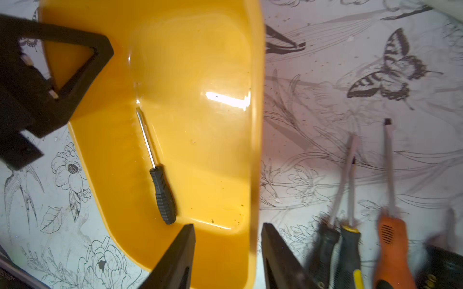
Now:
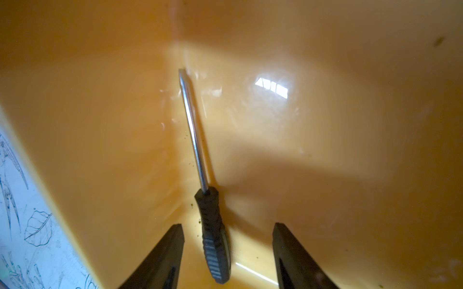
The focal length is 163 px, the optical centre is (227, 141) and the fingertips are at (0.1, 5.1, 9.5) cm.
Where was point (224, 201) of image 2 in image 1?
[164, 172]
